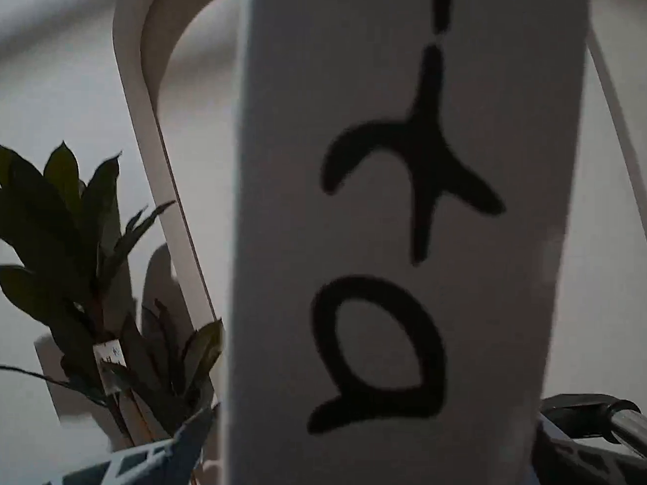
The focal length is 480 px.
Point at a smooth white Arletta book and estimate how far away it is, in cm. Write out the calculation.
Location: (399, 231)
Edge pixels: (229, 294), (553, 310)
Apparent size = √((553 − 229)² + (310 − 294)²) = 324 px
True size ≈ 3.9 cm
Distance from the camera = focal length × true size ÷ apparent size = 480 × 3.9 ÷ 324 = 5.8 cm
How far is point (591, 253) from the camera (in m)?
1.304
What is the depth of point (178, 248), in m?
1.367
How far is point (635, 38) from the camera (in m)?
1.438
